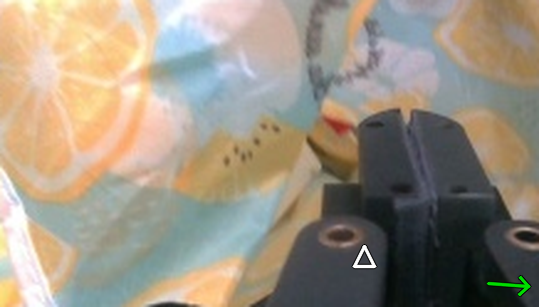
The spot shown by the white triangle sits 7.5 centimetres from the camera.
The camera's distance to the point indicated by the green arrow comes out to 6.4 centimetres.
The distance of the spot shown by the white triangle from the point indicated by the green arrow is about 2.3 centimetres.
